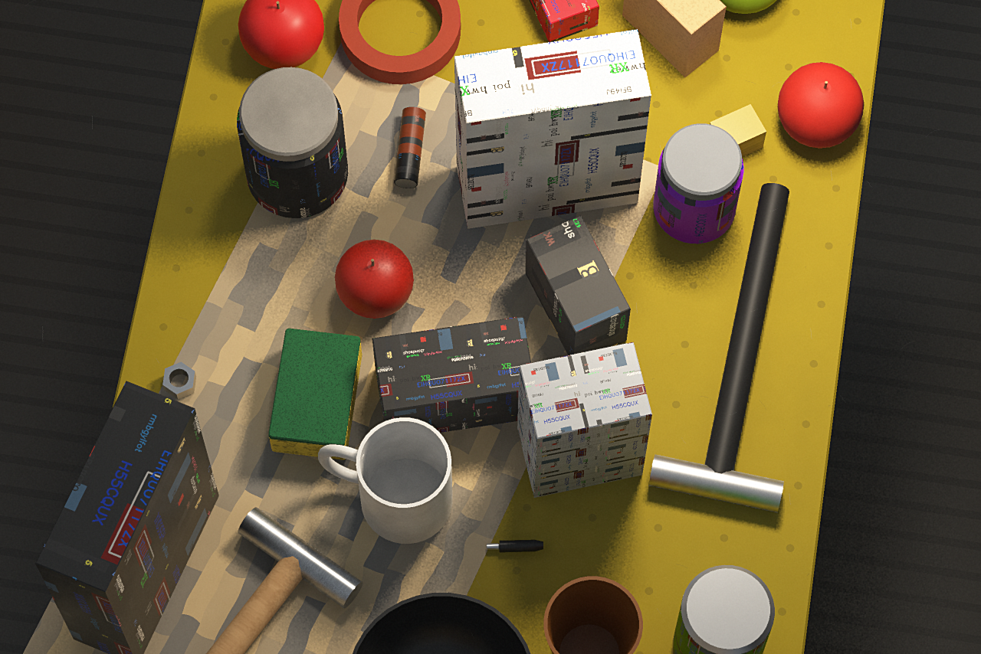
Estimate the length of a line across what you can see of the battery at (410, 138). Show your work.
True size ≈ 7.4 cm
Edges: (405, 188), (414, 107)
Size in pixels = √((414 - 405)² + (188 - 107)²) = 81 px
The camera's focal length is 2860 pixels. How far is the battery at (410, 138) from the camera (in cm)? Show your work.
Distance = focal length · true size / size in pixels = 2860 · 7.4 / 81 = 261.3 cm
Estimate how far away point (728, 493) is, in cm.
238.0
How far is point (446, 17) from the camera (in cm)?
254.1
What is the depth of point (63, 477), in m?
3.31
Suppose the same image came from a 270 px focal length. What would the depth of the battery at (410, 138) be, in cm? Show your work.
Distance = focal length · true size / size in pixels = 270 · 7.4 / 81 = 24.7 cm
